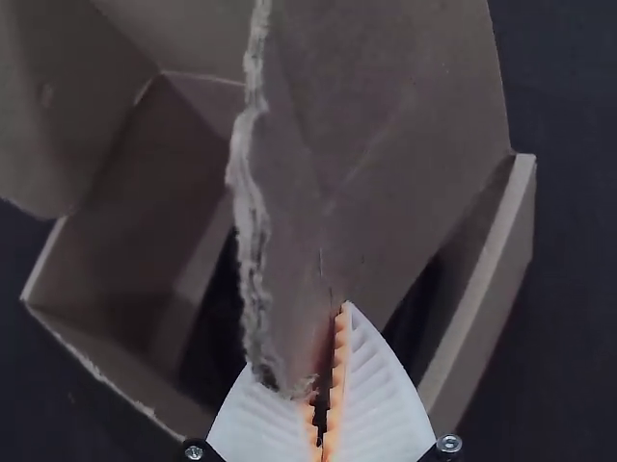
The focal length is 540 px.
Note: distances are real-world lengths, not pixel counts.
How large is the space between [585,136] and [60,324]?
0.928 feet

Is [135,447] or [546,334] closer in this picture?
[546,334]

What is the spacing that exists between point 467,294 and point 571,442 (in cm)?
10.8

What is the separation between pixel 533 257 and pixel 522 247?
0.050 m

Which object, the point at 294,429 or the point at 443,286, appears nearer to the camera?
the point at 294,429

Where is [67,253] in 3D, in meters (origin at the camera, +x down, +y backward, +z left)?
(0.005, -0.228, 0.118)

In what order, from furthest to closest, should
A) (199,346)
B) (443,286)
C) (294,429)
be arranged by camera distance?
(199,346) → (443,286) → (294,429)

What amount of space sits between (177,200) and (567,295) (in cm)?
20.1

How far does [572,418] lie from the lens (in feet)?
0.626

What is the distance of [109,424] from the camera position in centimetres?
27.1

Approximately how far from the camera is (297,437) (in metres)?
0.106

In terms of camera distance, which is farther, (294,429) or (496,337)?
(496,337)

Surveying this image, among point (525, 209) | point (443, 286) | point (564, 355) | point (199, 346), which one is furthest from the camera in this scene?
point (199, 346)

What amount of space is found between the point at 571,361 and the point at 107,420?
0.249 meters

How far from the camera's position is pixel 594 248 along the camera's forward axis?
0.712 ft

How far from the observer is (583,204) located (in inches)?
8.95

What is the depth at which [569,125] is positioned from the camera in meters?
0.246

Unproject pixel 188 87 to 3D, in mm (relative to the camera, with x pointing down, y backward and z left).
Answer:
(-76, -243, 62)

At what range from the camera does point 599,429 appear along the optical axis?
0.183 metres

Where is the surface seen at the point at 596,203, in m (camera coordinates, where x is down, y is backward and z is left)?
(-0.019, -0.225, -0.137)

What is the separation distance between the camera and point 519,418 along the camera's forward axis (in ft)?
0.658

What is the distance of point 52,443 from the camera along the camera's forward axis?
0.917ft

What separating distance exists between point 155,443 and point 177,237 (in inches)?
4.50
